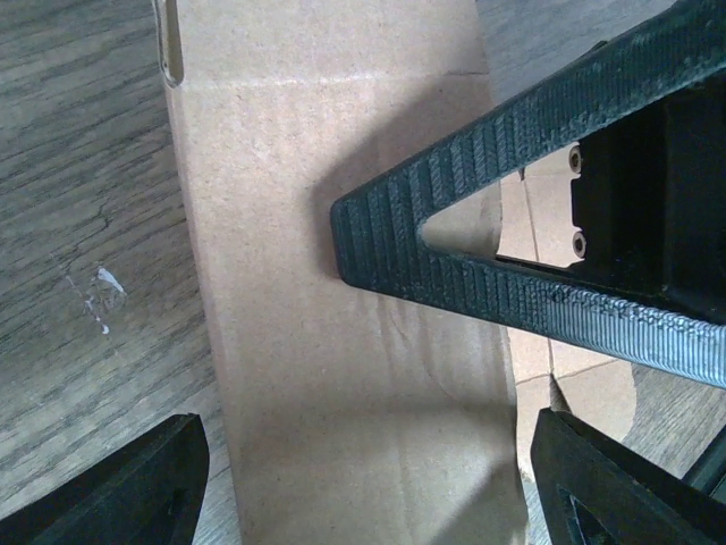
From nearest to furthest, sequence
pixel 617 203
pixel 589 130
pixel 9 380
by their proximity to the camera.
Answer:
pixel 589 130
pixel 617 203
pixel 9 380

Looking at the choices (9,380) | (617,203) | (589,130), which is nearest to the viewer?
(589,130)

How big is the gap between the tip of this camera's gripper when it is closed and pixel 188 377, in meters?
0.098

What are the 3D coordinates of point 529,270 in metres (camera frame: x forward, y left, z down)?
(0.075, -0.027, -0.001)

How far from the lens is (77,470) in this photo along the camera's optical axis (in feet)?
0.496

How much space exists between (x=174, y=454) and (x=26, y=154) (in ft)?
0.428

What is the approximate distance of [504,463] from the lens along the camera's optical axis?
3.54 inches

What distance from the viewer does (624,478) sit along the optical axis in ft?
0.208

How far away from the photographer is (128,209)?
0.529ft

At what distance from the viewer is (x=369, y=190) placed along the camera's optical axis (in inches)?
2.89

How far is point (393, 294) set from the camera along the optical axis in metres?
0.076

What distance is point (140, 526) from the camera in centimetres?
7.0

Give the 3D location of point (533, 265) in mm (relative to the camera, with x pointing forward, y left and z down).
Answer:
(102, -38, -3)

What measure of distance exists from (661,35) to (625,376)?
0.774ft

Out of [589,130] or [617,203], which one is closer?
[589,130]

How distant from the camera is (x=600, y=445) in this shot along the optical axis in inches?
2.89

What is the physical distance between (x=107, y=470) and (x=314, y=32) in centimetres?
8.1

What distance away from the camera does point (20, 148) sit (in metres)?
0.150

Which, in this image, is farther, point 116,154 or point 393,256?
point 116,154

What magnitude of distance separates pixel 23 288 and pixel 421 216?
0.481ft

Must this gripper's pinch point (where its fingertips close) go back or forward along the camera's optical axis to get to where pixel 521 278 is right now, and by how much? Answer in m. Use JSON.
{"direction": "back", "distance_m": 0.024}

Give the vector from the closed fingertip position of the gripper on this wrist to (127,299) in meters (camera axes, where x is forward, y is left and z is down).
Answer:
(0.065, 0.087, -0.026)

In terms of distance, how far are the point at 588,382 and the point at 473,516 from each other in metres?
0.176

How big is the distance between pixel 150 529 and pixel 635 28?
0.111m

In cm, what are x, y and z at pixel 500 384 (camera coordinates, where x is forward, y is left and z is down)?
(9.0, -2.7, 2.2)

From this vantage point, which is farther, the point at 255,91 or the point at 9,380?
the point at 9,380

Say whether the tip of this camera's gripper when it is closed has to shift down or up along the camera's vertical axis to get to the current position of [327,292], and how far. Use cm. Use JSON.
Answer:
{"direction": "up", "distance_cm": 3.2}
